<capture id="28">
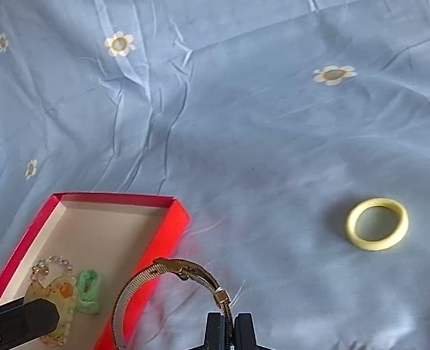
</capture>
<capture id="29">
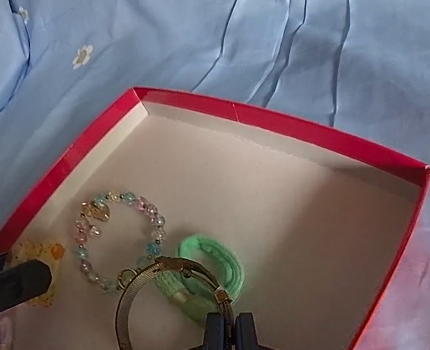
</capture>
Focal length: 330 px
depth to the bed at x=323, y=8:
29.8 centimetres
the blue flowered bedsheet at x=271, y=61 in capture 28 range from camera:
38.8 centimetres
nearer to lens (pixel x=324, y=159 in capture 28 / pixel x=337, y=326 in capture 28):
pixel x=337, y=326 in capture 28
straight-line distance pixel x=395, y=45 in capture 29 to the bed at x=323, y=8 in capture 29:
10.6 centimetres
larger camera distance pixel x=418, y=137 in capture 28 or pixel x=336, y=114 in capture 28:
pixel x=336, y=114 in capture 28
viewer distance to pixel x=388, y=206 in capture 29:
14.3 centimetres
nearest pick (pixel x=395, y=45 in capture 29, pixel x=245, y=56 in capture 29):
pixel x=395, y=45 in capture 29
